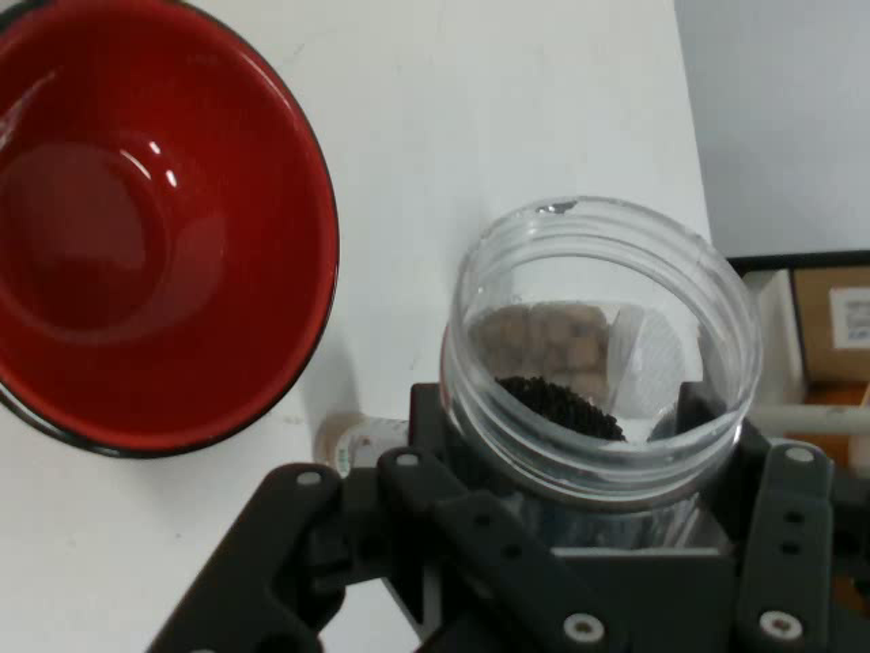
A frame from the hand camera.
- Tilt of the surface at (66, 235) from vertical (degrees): 87
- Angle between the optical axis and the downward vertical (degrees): 51
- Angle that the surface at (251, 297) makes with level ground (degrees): 65
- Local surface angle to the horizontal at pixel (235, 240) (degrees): 60
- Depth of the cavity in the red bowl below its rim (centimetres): 5.8
